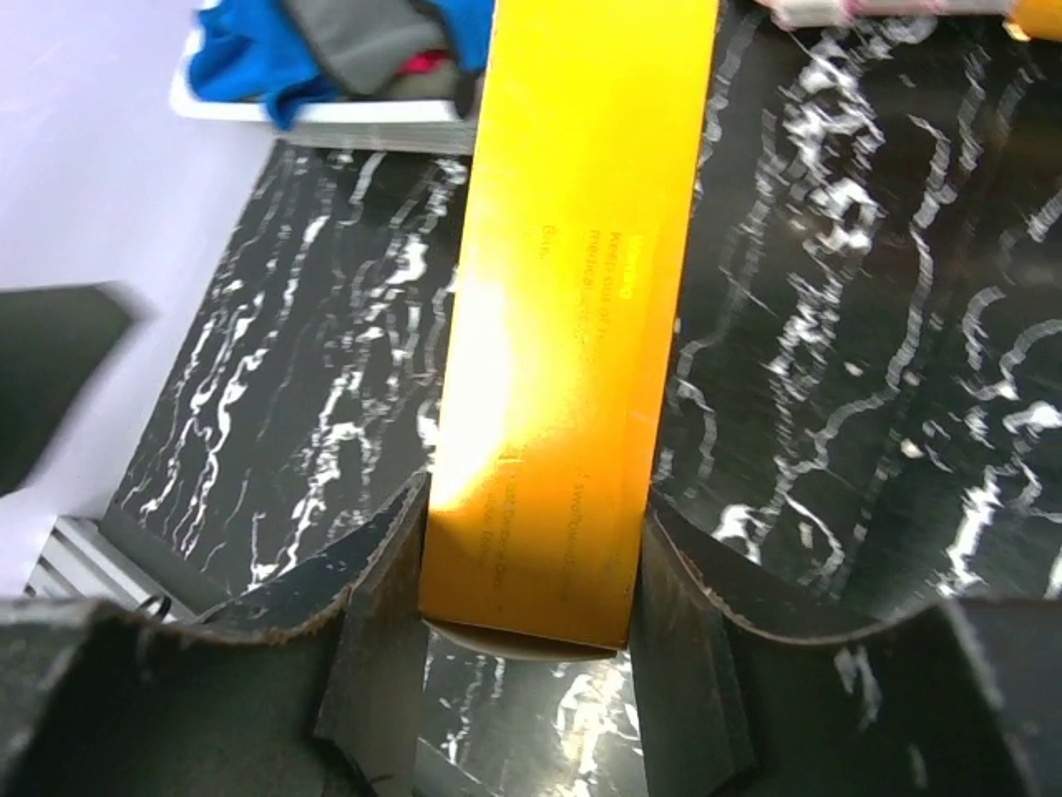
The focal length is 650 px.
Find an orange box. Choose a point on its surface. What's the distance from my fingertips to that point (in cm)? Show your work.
Where the fingertips would meet: pixel (529, 490), depth: about 14.9 cm
Orange box: pixel (573, 248), depth: about 11.4 cm
Forward = object depth - fingertip depth = 11.4 - 14.9 = -3.5 cm
Right of the fingertips: about 0.8 cm
Down from the fingertips: about -4.7 cm
Straight-line distance = sqrt(forward^2 + right^2 + down^2) = sqrt((-3.5)^2 + 0.8^2 + (-4.7)^2) = 5.9 cm
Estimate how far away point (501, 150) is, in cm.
11.5
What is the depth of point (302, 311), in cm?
54.6
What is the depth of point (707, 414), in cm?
36.5
